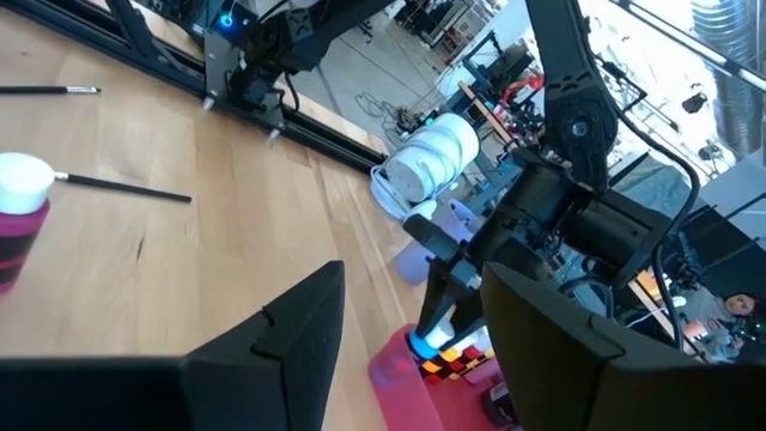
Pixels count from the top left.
How far to go forward till I'm level with the pink bottle located at [28, 175] (cm)? Round it.

Around 10 cm forward.

Give the horizontal offset in the image from the fingertips to the pink bottle located at [28, 175]. (in cm) Round it.

From here, 20 cm left.

